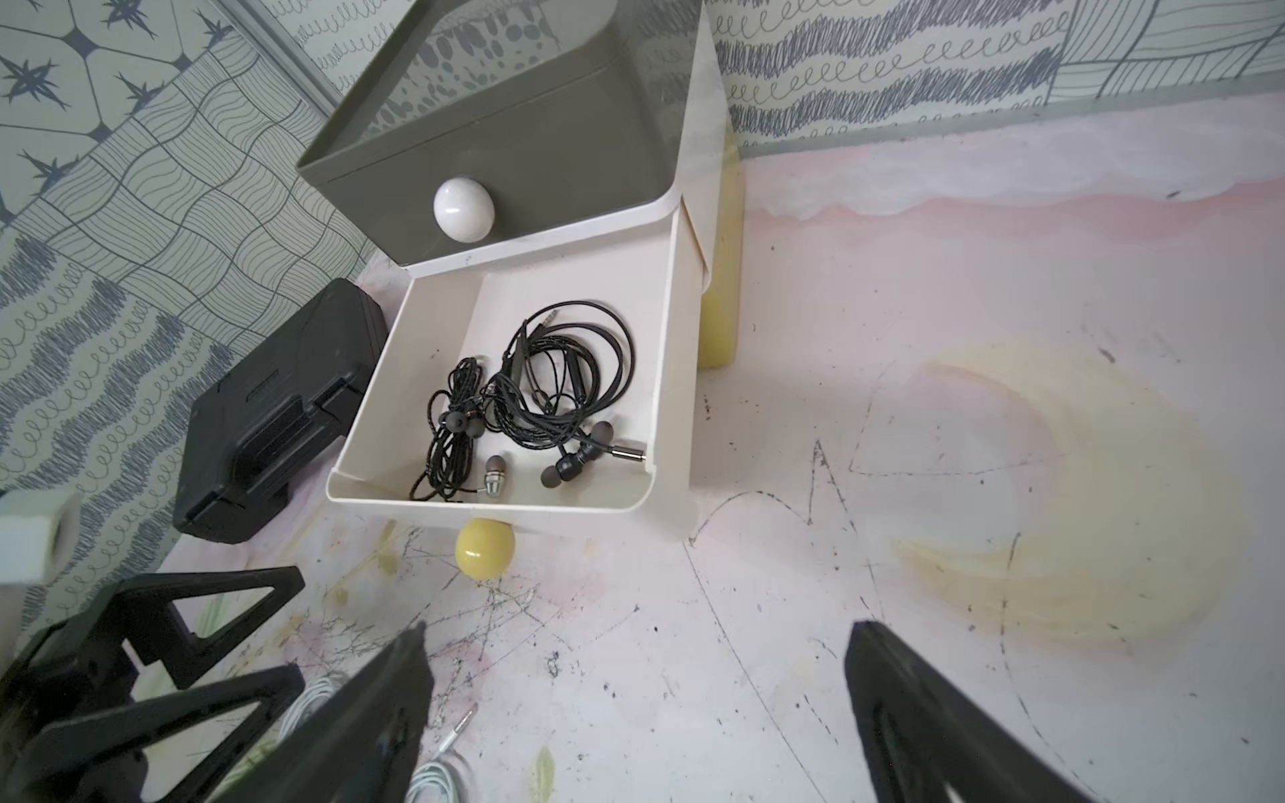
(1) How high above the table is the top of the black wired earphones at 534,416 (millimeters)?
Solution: 98
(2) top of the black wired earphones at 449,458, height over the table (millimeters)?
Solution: 103
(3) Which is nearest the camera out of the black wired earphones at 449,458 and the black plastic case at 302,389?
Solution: black wired earphones
